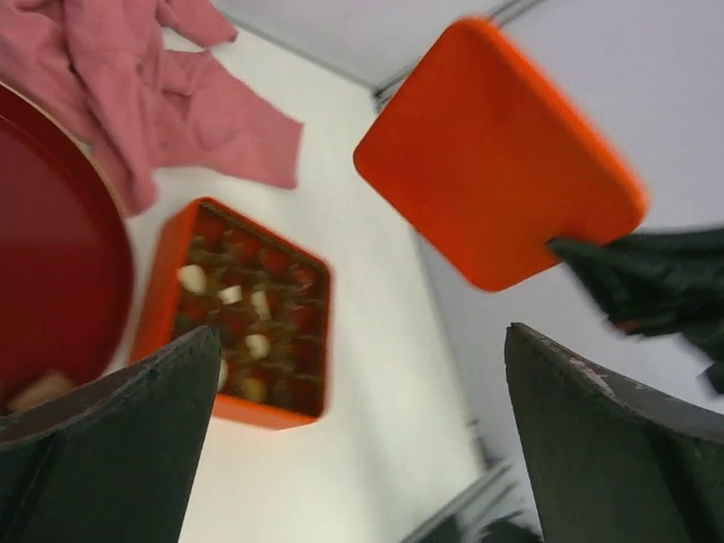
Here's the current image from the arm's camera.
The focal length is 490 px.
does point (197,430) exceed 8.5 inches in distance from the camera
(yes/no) no
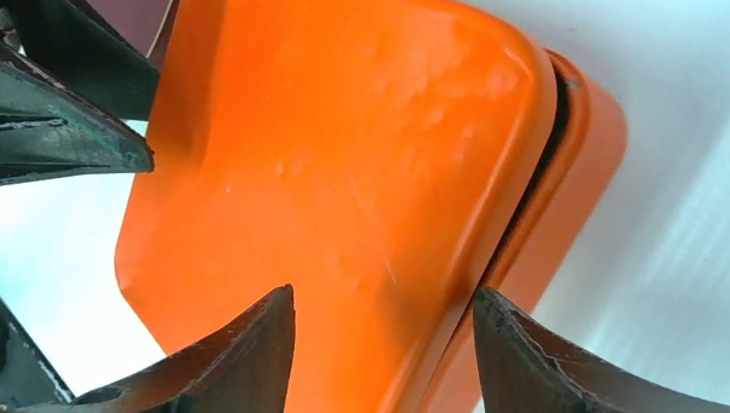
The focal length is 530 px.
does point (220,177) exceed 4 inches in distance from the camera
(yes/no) yes
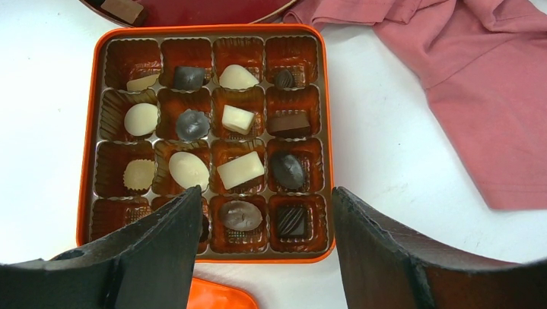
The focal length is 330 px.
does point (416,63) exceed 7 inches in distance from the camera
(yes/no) yes
